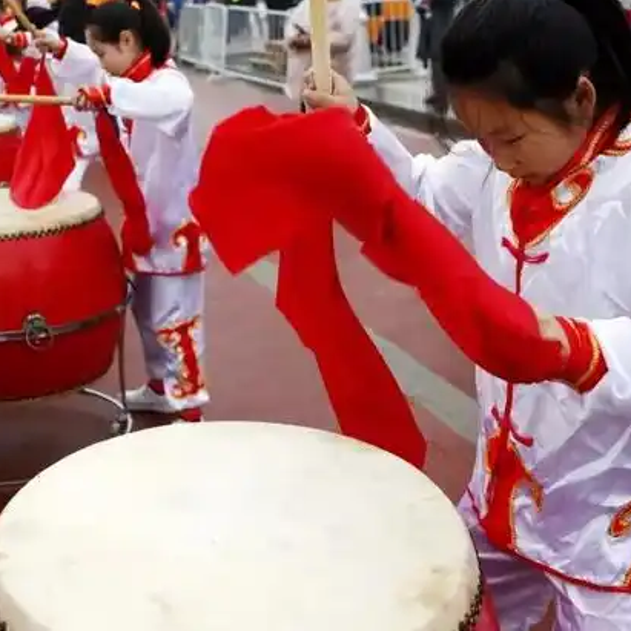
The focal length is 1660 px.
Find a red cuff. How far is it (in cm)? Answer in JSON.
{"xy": [582, 356], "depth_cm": 181.2}
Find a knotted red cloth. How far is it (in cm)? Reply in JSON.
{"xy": [396, 237], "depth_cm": 179.8}
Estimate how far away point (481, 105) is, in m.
1.95
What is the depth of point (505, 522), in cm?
212.3
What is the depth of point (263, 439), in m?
2.07
